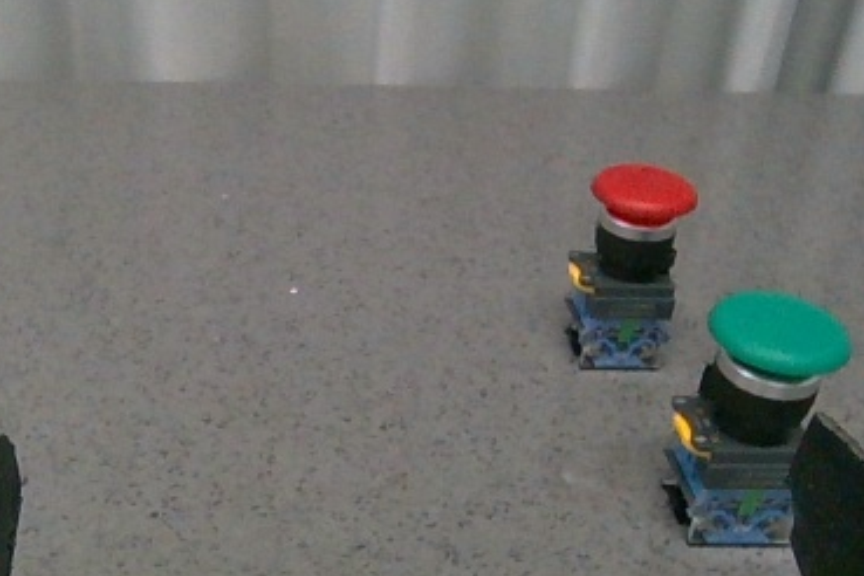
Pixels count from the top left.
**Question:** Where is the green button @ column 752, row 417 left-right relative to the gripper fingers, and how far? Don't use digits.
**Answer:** right: five inches

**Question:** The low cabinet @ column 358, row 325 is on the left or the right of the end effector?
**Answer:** not in this picture

